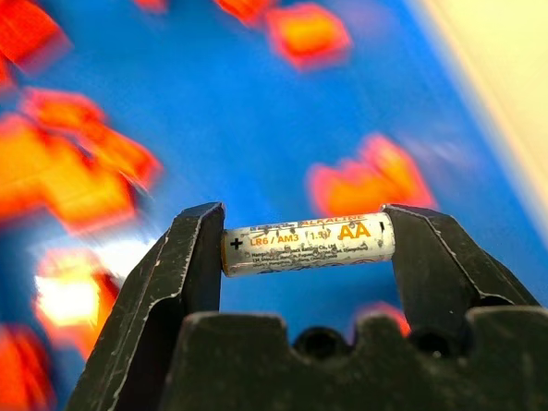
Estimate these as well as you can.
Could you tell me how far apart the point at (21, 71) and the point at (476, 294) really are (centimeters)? 21.7 centimeters
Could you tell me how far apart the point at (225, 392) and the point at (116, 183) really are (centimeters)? 14.4 centimeters
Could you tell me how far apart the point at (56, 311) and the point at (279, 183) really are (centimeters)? 11.2 centimeters
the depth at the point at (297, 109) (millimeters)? 197 millimeters
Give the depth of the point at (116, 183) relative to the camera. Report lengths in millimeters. 171 millimeters
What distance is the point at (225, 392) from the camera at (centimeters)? 4.9 centimeters
